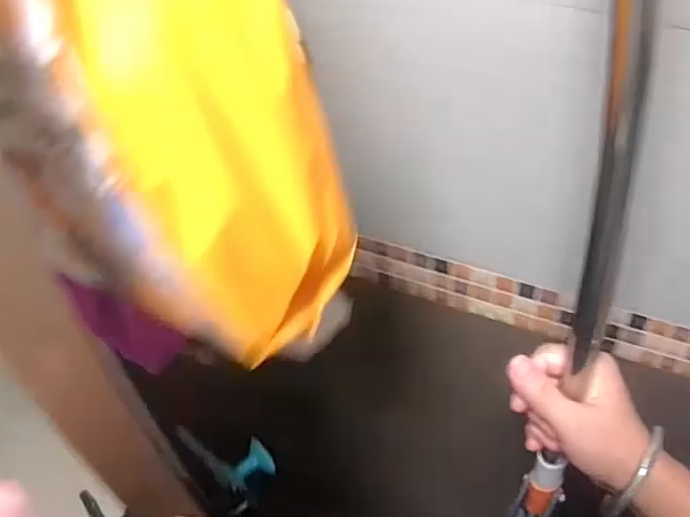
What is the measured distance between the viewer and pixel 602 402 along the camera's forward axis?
0.364 metres

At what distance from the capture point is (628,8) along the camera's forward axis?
8.33 inches

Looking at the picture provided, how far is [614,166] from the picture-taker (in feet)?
0.867

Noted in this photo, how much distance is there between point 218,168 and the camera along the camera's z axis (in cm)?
21.6

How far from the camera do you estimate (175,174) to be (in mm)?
204

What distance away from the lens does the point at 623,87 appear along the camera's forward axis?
0.237 meters

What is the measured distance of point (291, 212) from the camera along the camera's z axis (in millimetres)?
252
